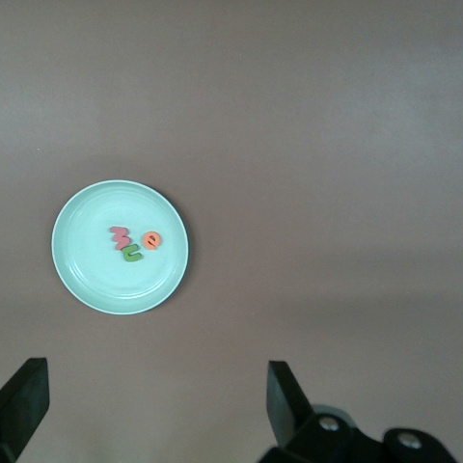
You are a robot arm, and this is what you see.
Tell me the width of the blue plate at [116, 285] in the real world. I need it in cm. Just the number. 19.8
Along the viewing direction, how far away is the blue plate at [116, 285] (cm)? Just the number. 56.7
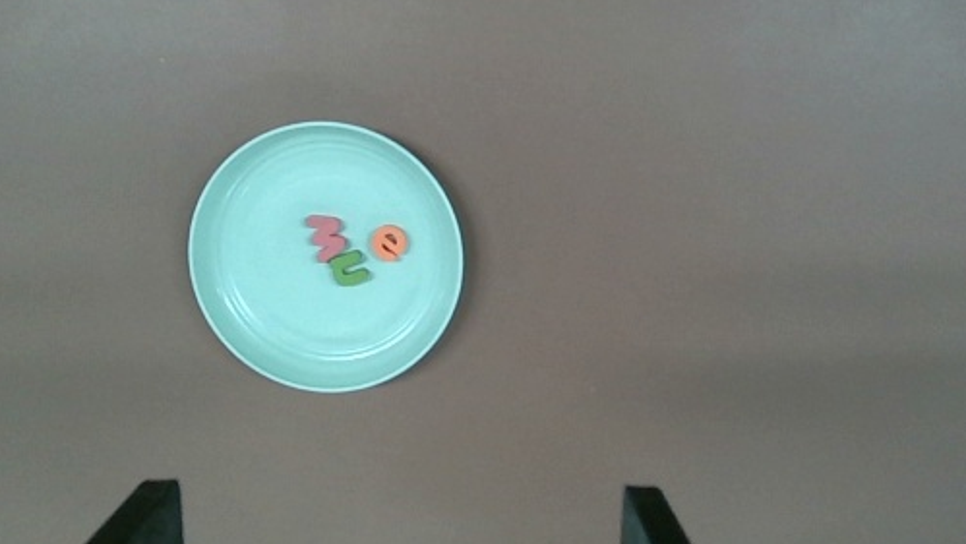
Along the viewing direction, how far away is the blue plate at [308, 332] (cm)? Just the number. 56.7
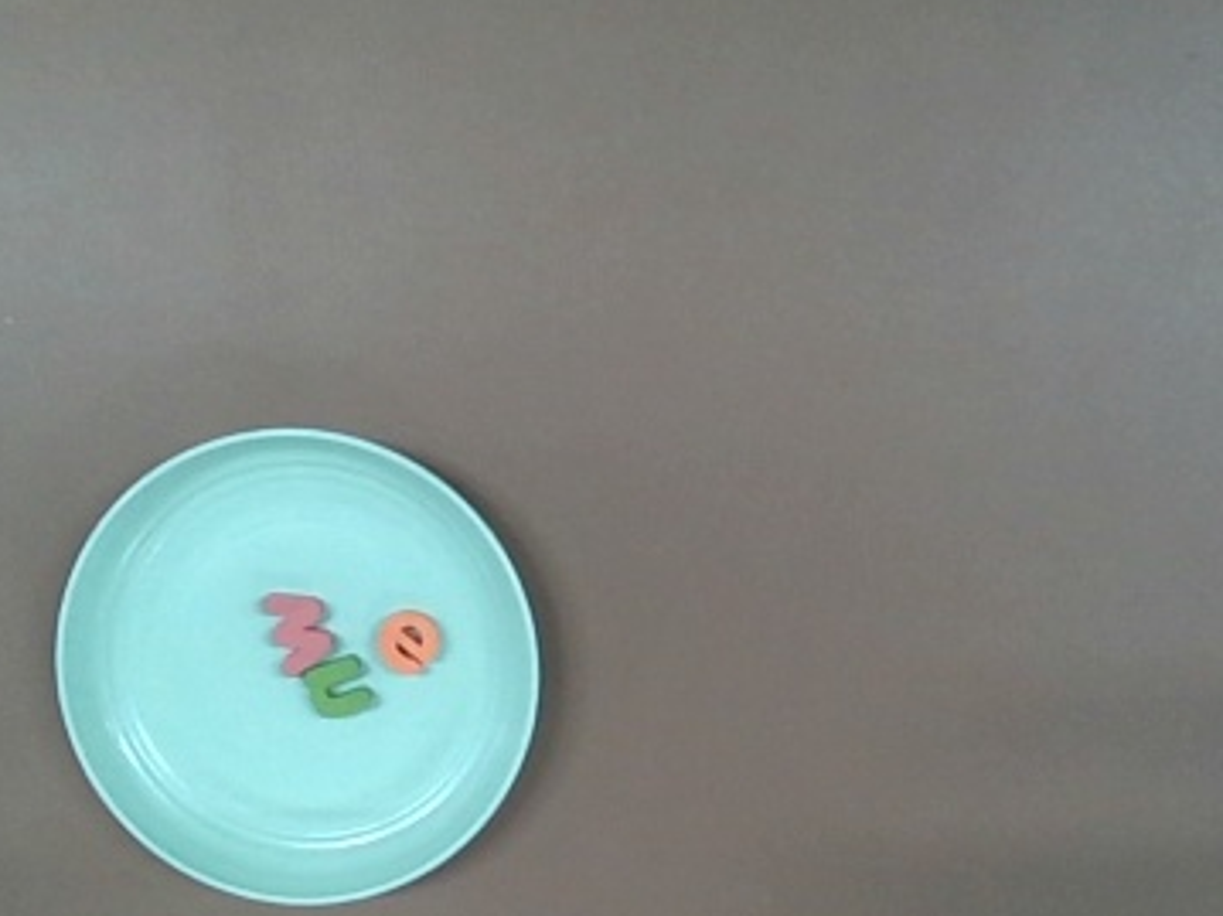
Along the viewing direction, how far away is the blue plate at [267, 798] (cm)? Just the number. 56.7
